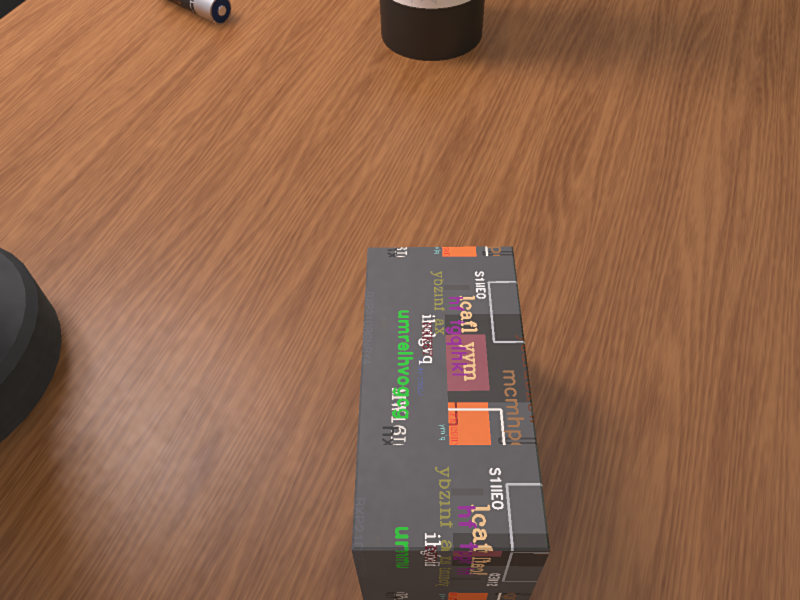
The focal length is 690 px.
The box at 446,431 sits 23.6 cm from the camera.
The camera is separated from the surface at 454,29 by 48.3 cm.
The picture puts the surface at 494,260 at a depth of 28.3 cm.
